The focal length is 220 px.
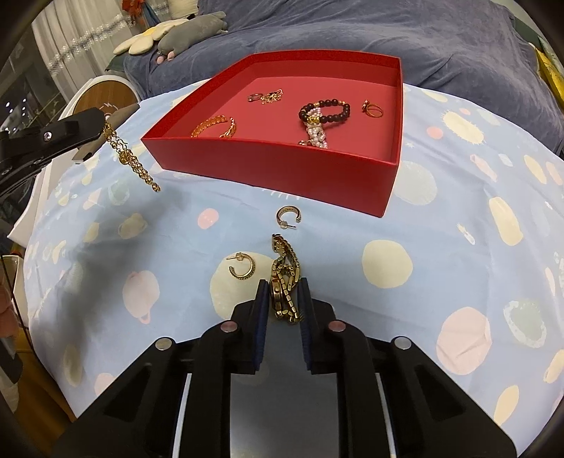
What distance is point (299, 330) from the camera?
114 millimetres

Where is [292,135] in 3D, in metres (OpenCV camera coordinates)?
(0.010, -0.093, 0.203)

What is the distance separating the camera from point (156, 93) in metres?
0.867

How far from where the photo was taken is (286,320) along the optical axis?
0.119 meters

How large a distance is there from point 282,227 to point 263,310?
0.230 feet

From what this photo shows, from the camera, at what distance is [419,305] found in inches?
4.22

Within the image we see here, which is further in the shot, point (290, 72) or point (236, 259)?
point (290, 72)

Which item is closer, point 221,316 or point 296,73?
point 221,316

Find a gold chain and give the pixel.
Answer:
(131, 161)

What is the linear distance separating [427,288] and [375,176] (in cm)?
7.8

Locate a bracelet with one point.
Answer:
(284, 282)

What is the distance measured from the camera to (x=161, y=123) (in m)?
0.198

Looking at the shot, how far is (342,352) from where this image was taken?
2.54 inches

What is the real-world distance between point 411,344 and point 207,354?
0.073m

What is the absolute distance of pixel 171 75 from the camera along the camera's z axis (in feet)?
2.531

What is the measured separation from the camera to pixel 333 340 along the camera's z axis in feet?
0.235

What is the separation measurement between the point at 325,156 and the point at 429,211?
9.4cm

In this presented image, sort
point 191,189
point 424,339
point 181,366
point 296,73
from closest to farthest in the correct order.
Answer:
point 181,366 < point 424,339 < point 191,189 < point 296,73

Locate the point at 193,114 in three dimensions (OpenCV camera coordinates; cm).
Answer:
(-11.5, -14.8, 23.6)
